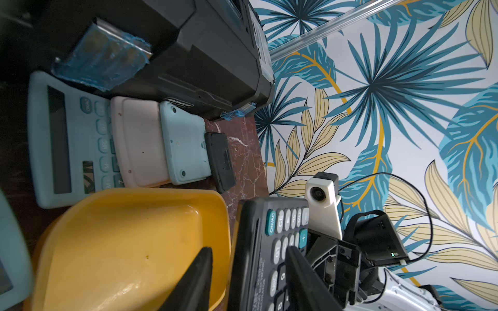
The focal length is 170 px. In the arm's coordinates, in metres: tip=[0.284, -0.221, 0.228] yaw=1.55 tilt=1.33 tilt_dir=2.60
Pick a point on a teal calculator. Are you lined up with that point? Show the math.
Teal calculator: at (75, 167)
Spot straight below the gripper: (248, 253)
Error right in the image ≈ -0.031 m
Error up in the image ≈ 0.076 m
Image right, in the arm's axes = (cos(yaw), sin(yaw)) = (cos(1.55), sin(1.55)) = (0.021, 1.000)
Image up, in the arm's axes = (-sin(yaw), cos(yaw)) = (-1.000, 0.021)
Move = error right × image right + error up × image up = -0.031 × (0.021, 1.000) + 0.076 × (-1.000, 0.021) = (-0.077, -0.029) m
Goal = tip + move = (0.284, -0.221) + (-0.077, -0.029) = (0.207, -0.250) m
Length of the move = √((-0.077)² + (-0.029)²) = 0.082 m
Lined up (within 0.02 m)? 0.082 ≥ 0.02, so no
